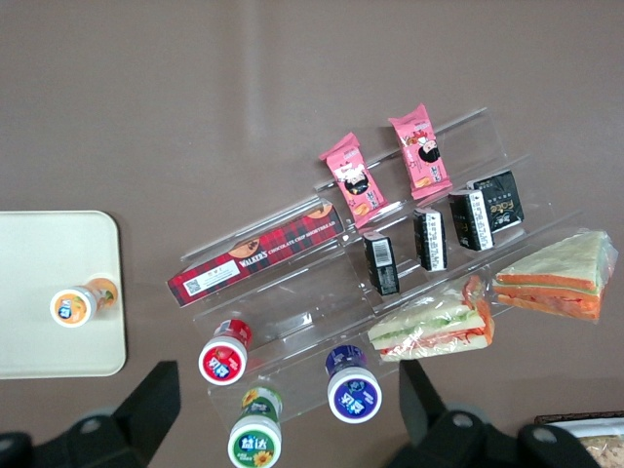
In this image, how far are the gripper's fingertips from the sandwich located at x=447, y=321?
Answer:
10.3 inches
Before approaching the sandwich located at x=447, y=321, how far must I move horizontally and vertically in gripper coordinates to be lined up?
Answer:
right 5.5 inches / down 2.4 inches
